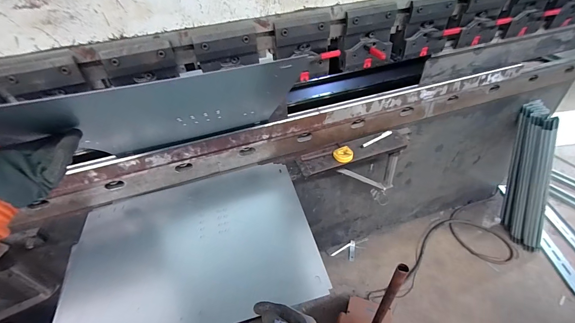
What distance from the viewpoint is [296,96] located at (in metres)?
1.164

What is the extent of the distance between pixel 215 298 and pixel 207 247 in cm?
18.1

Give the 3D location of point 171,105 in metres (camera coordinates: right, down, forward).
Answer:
(-0.326, -0.157, 0.766)

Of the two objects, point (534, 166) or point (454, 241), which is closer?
point (534, 166)

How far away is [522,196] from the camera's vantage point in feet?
4.570

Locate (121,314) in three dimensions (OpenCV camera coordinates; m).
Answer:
(-0.539, 0.496, 0.885)

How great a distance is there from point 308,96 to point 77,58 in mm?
799

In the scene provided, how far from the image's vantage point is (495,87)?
1097 mm

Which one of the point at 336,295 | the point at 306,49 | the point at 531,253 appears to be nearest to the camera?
the point at 306,49

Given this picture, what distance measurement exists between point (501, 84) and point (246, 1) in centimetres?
106.9

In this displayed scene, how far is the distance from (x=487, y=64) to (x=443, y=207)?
909mm

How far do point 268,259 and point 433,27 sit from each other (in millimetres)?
943

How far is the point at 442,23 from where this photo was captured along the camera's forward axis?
2.778 feet

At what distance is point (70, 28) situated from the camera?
1.817 ft

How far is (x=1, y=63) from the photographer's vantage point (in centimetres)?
55.4

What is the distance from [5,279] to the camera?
0.880 metres

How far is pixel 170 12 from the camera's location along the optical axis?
1.946 ft

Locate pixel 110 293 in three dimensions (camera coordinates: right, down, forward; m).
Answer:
(-0.565, 0.420, 0.867)

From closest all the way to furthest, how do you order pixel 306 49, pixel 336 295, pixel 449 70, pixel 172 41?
pixel 172 41
pixel 306 49
pixel 449 70
pixel 336 295

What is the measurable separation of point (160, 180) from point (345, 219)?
87.1 cm

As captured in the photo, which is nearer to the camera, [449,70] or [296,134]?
[296,134]

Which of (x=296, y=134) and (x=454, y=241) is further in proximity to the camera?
(x=454, y=241)

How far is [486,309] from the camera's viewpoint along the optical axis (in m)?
1.253
